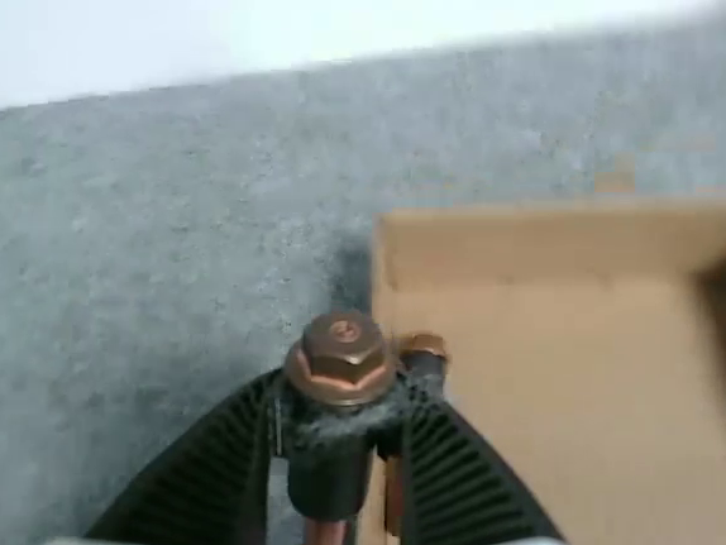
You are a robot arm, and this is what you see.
### Which has the lower depth value, the surface at column 206, row 213 or the bolt near column 342, row 353? Answer in a sentence.
Of the surface at column 206, row 213 and the bolt near column 342, row 353, the camera is closer to the bolt near column 342, row 353.

### Which has the lower depth value, the surface at column 620, row 27 or the surface at column 664, row 237? Answer in a sentence.
Of the surface at column 620, row 27 and the surface at column 664, row 237, the camera is closer to the surface at column 664, row 237.

### Which has the lower depth value, the surface at column 458, row 73 or the surface at column 511, row 225? Answer in a sentence.
Of the surface at column 458, row 73 and the surface at column 511, row 225, the camera is closer to the surface at column 511, row 225.

### Which has the lower depth value, the surface at column 686, row 65 or the surface at column 679, row 539? Answer in a sentence.
Of the surface at column 686, row 65 and the surface at column 679, row 539, the camera is closer to the surface at column 679, row 539.

